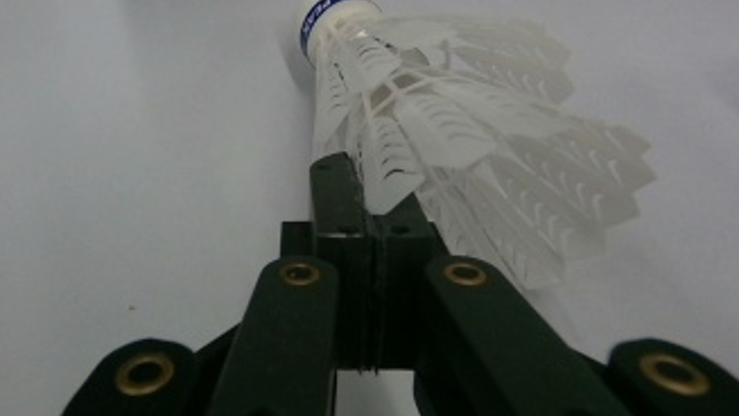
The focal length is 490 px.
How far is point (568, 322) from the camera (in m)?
0.119
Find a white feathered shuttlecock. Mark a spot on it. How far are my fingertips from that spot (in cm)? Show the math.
Where the fingertips would meet: pixel (347, 193), depth ≈ 11.2 cm
White feathered shuttlecock: pixel (444, 87), depth ≈ 9.8 cm
Forward = object depth − fingertip depth = 9.8 − 11.2 = -1.4 cm
Right of the fingertips ≈ 1.8 cm
Down from the fingertips ≈ -2.2 cm
Total distance = √(forward² + right² + down²) = √((-1.4)² + 1.8² + (-2.2)²) = 3.2 cm
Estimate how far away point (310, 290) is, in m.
0.068
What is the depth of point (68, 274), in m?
0.126
